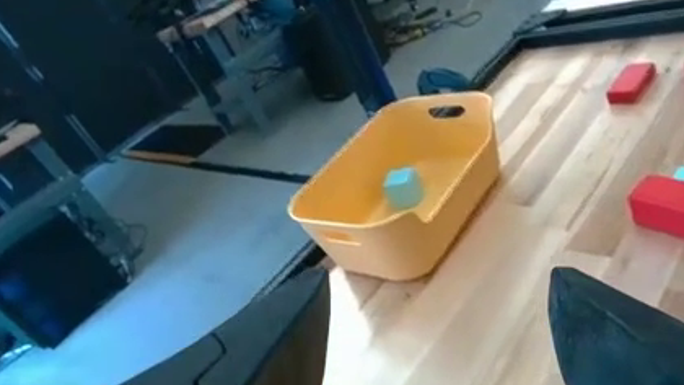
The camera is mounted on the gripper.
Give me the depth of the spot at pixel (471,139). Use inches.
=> Around 21.7 inches.
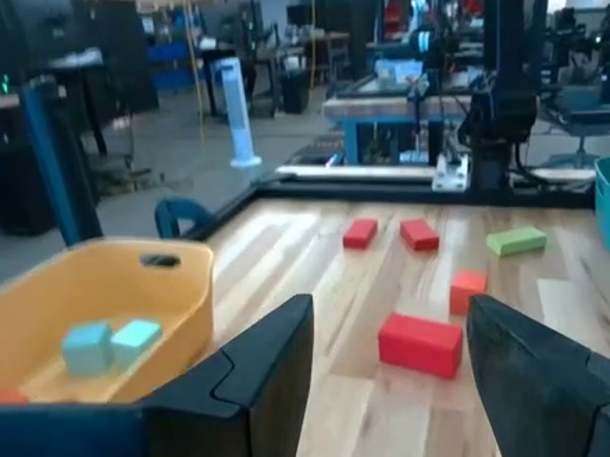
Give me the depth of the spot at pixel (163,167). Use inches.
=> Around 172.5 inches.
